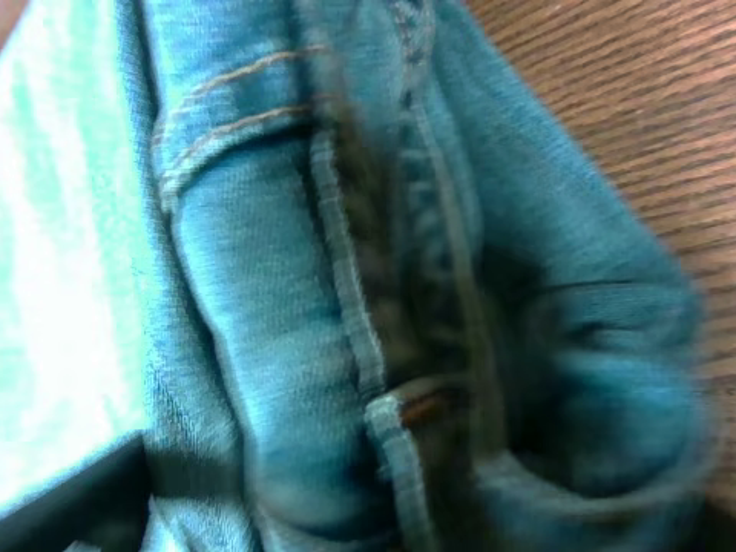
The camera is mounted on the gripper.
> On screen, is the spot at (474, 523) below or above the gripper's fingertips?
Below
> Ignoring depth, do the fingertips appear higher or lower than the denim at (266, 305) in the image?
Lower
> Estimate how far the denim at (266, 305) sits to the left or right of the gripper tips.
Left 0.019 metres
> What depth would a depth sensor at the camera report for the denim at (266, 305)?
0.081 metres
